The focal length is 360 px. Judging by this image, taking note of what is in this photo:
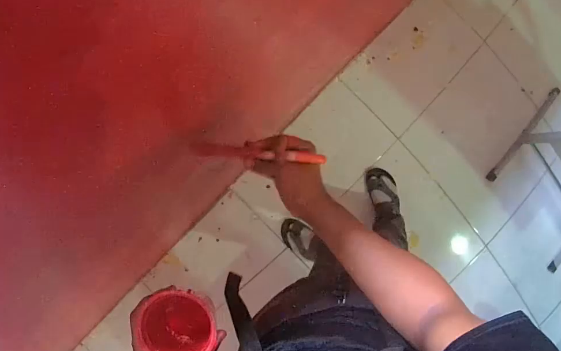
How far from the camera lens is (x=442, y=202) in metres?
1.289

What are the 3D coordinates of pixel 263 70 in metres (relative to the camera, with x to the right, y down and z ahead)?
(-0.051, -0.339, 1.116)

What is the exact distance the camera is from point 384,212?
1.305m

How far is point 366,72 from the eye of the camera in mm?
1306

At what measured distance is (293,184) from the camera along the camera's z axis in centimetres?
46.3

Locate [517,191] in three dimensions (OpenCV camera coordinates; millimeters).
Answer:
(1000, 58, 1250)

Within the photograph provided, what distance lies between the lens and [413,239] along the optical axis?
4.282ft

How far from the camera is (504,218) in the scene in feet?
4.136

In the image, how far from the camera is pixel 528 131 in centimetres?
122.6

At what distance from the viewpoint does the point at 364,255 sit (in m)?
0.436

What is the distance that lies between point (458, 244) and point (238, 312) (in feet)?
3.650

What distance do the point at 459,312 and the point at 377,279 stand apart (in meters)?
0.115

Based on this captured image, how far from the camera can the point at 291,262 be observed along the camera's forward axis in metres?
1.370

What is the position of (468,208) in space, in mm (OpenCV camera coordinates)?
(754, 123, 1275)
